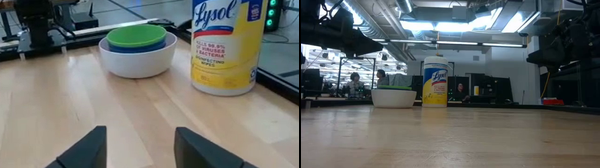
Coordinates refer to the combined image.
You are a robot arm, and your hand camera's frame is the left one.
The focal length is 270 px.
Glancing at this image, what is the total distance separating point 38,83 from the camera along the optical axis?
0.530 m

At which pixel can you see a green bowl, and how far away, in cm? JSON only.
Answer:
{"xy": [136, 34], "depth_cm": 57.2}

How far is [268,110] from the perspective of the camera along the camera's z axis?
1.352 feet

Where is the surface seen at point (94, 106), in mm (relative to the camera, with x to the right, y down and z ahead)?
(-94, 38, 441)

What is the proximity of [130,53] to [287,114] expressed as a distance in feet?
0.943

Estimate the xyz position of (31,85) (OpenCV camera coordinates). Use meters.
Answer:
(-0.243, 0.002, 0.527)

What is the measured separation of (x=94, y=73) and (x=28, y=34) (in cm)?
30.4

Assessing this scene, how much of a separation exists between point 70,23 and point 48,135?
1.775 metres

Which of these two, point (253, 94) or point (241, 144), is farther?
point (253, 94)

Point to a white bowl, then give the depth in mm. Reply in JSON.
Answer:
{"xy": [137, 61], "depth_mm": 507}

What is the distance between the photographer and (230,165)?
0.242ft

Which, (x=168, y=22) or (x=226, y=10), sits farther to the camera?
(x=168, y=22)

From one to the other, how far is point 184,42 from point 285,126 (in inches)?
15.08

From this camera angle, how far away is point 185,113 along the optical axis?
16.18 inches

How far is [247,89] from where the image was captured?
1.509 ft

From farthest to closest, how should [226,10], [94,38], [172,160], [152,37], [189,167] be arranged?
[94,38] → [152,37] → [226,10] → [172,160] → [189,167]

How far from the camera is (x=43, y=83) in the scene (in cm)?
52.8

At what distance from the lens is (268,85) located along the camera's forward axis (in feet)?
1.553

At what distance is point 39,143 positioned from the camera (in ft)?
1.171
